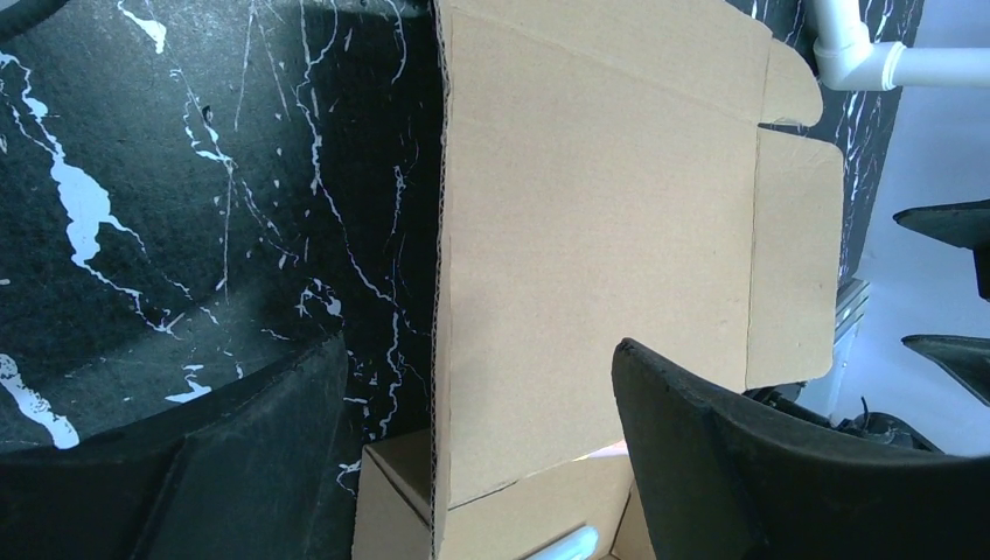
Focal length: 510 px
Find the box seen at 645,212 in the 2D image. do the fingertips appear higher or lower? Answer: lower
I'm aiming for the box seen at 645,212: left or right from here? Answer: right
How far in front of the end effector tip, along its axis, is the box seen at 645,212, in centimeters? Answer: 10.9 centimeters
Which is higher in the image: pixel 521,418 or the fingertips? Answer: the fingertips
